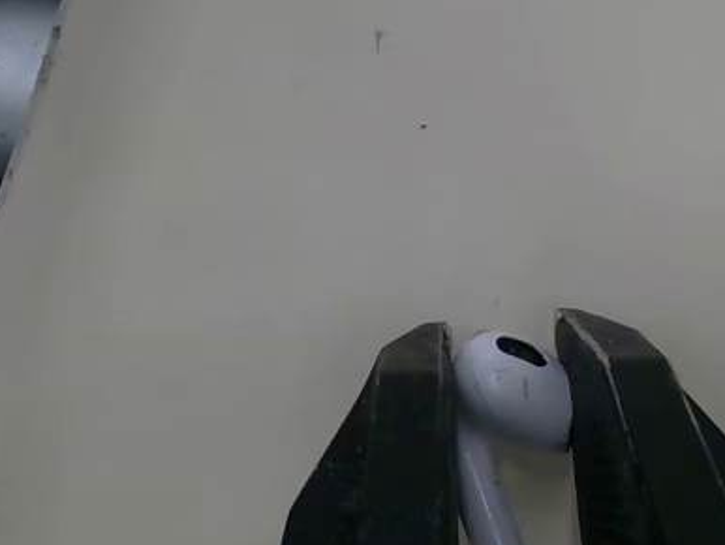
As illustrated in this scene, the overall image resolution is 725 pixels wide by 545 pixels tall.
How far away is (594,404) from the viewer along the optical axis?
0.079 m

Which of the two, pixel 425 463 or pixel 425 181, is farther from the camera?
pixel 425 181

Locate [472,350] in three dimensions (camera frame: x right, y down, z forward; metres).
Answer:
(0.014, 0.010, 0.089)

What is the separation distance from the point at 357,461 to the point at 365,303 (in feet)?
0.134

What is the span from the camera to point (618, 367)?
0.250ft

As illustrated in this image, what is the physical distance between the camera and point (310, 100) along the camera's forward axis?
0.119m

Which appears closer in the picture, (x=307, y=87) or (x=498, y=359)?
(x=498, y=359)

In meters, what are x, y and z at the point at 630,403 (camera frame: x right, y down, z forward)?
(0.027, 0.013, 0.072)

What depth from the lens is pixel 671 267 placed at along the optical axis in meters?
0.100

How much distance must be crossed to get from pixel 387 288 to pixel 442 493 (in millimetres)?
47

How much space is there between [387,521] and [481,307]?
48 mm

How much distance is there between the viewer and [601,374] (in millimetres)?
77

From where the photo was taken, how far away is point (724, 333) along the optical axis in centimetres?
9.7

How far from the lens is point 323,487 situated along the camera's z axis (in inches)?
2.89

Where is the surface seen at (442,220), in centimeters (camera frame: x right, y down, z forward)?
(1.2, -0.8, 11.0)

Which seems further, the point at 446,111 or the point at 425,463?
the point at 446,111

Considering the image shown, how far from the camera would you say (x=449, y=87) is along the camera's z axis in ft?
0.371

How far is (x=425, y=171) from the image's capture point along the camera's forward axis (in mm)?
112

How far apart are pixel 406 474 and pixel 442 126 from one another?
0.061m

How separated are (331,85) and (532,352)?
55 mm
